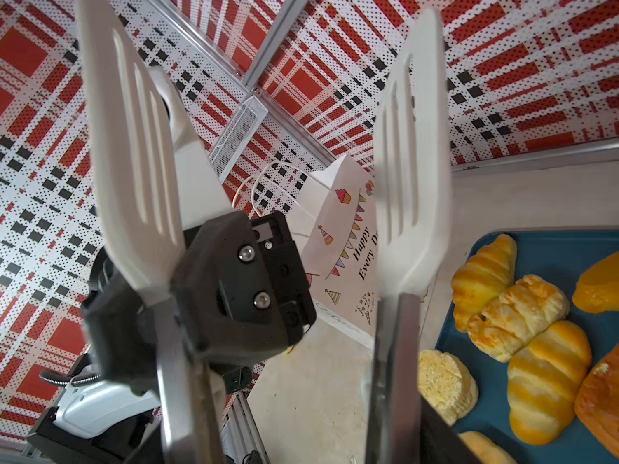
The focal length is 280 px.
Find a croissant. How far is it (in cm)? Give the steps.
Location: (482, 278)
Edges: (454, 307), (516, 245)
Size in pixels = sqrt((516 - 454)**2 + (307 - 245)**2) = 88 px
True size ~ 12.3 cm
Depth = focal length * true size / size in pixels = 280 * 12.3 / 88 = 39.1 cm
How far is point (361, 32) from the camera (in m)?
0.48
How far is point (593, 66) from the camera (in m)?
0.36
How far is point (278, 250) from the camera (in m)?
0.16
